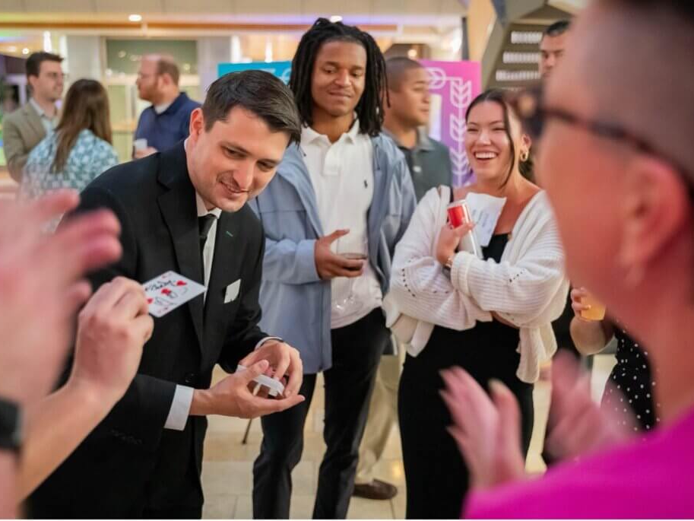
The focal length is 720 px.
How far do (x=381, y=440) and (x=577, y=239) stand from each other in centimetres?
303

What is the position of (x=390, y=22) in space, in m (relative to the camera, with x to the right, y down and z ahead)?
(0.65, -3.58, 10.85)

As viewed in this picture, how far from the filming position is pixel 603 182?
1.96 ft

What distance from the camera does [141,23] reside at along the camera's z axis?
1093 centimetres

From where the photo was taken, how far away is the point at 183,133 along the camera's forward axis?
463 centimetres

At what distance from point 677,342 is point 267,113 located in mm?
1422

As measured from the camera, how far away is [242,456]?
373 cm

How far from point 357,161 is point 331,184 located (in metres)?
0.15

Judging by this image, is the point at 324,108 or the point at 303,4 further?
the point at 303,4

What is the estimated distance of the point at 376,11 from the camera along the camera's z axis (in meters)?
10.5

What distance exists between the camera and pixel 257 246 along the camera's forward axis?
203 centimetres

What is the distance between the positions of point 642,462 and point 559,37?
2900mm

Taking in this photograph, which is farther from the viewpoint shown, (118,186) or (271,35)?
(271,35)

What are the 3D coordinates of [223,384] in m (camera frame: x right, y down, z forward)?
(-0.29, 0.29, 1.71)

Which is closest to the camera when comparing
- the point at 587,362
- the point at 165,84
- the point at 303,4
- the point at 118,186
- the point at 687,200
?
the point at 687,200

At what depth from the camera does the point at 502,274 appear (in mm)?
2147

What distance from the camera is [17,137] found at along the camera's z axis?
187 inches

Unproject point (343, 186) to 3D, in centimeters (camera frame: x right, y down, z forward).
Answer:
(-1, -28, 271)

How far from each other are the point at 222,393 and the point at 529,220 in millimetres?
1103

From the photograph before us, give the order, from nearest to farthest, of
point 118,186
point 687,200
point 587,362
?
point 687,200 → point 118,186 → point 587,362

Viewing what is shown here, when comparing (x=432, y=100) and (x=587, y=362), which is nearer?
(x=587, y=362)

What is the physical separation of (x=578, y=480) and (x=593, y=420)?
359mm

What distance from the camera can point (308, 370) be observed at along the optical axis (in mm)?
2558
